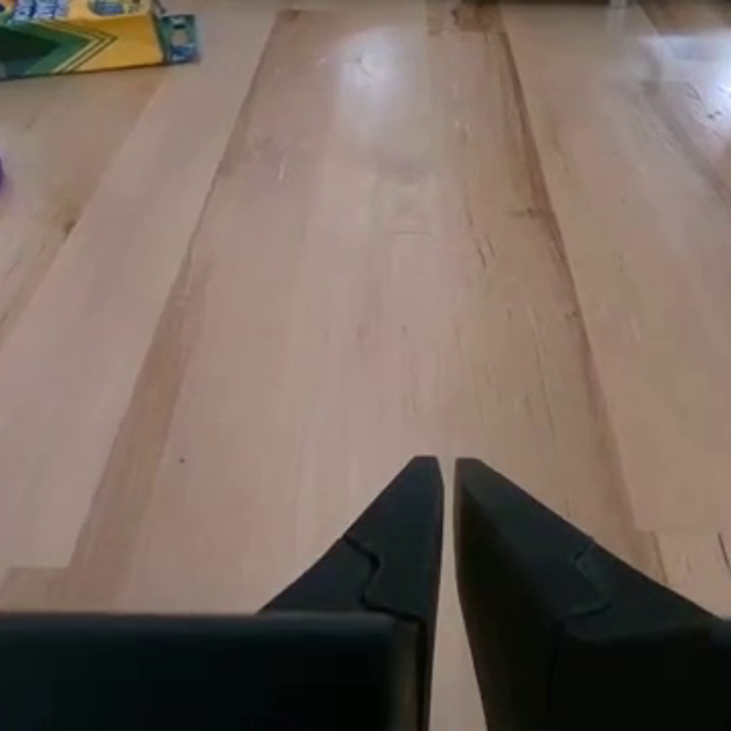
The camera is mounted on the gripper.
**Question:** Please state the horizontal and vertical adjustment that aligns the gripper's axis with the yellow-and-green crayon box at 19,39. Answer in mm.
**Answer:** left by 197 mm, then up by 96 mm

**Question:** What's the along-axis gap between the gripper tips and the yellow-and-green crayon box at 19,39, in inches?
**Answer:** ~10.4 in

